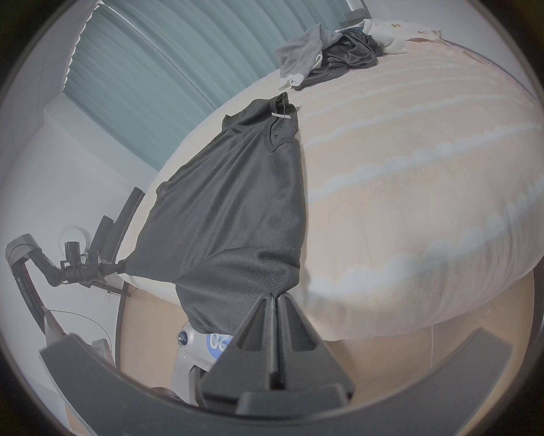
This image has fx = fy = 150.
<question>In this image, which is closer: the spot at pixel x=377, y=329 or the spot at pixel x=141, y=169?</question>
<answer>spot at pixel x=377, y=329</answer>
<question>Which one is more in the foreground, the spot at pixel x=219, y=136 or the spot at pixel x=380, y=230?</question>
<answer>spot at pixel x=380, y=230</answer>
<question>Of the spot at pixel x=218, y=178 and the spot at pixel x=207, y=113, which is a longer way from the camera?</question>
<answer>spot at pixel x=207, y=113</answer>
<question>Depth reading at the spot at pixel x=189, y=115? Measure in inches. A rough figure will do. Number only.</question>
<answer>54</answer>
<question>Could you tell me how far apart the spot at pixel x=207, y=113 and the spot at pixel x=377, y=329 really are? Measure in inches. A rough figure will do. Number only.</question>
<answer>79</answer>
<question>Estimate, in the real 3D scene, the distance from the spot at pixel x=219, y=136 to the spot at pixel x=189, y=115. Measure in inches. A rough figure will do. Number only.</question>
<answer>64</answer>
